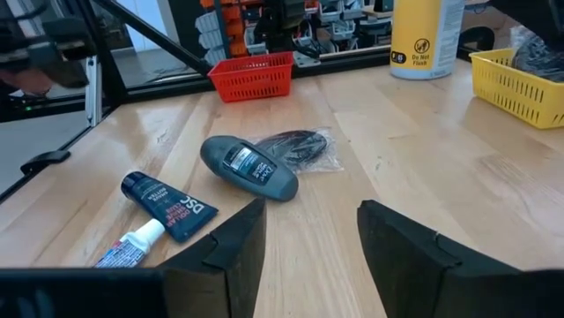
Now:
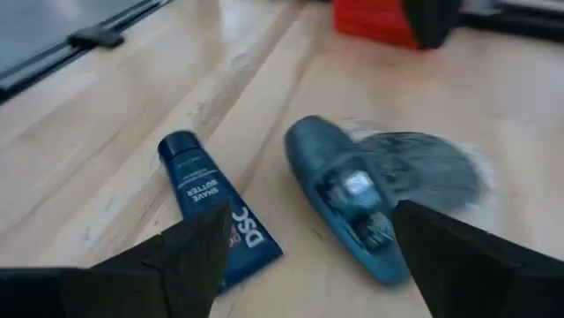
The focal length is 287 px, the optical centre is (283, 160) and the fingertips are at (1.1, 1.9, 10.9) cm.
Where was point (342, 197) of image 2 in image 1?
[239, 163]
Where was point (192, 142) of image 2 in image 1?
[143, 175]
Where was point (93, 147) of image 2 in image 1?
[70, 214]
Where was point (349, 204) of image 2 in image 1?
[243, 165]
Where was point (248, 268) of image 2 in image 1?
[198, 222]
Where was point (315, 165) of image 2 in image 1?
[218, 155]
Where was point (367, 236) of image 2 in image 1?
[259, 176]
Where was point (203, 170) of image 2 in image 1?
[154, 185]
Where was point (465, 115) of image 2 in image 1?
[313, 115]
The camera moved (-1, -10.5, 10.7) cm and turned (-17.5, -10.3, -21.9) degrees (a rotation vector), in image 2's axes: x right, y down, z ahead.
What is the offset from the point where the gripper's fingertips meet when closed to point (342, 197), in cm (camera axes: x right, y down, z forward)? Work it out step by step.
Same point in image 1: (239, 163)
Lens distortion: small
With the camera's turn undone = (239, 163) rotated by (17.5, 10.3, 21.9) degrees = (309, 68)
Shift in y = 68 - 197 = -129 px
Pixels from centre = 68 - 160 = -92 px
Depth = (focal length * move down - pixels from centre * move ahead) / shift = (287 * (-10.5) - (-92) * 10.7) / (-129) = (-3013.5 - (-984.4)) / (-129) = -2029.1 / (-129) = 15.7 cm
Right of the camera = (x - centre x) * depth / focal length = (342 - 283) * 15.7 / 287 = 3.2 cm
Down from the camera = (y - centre y) * depth / focal length = (197 - 160) * 15.7 / 287 = 2.0 cm
From the fingertips = (right, down, depth) - fingertips = (3.2, 2.0, 15.7) - (1.1, 1.9, 10.9) = (2.1, 0.1, 4.8) cm
If I closed now, would that point be between the fingertips? no
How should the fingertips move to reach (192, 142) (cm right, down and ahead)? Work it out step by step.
Same point in image 1: (143, 175)
Lens distortion: small
With the camera's turn undone = (143, 175) rotated by (17.5, 10.3, 21.9) degrees = (217, 46)
Shift in y = 46 - 142 = -96 px
Pixels from centre = 46 - 160 = -114 px
Depth = (focal length * move down - pixels from centre * move ahead) / shift = (287 * (-10.5) - (-114) * 10.7) / (-96) = (-3013.5 - (-1219.8)) / (-96) = -1793.7 / (-96) = 18.7 cm
Right of the camera = (x - centre x) * depth / focal length = (192 - 283) * 18.7 / 287 = -5.9 cm
Down from the camera = (y - centre y) * depth / focal length = (142 - 160) * 18.7 / 287 = -1.2 cm
From the fingertips = (right, down, depth) - fingertips = (-5.9, -1.2, 18.7) - (1.1, 1.9, 10.9) = (-7.0, -3.1, 7.8) cm
If I closed now, would that point be between the fingertips? no
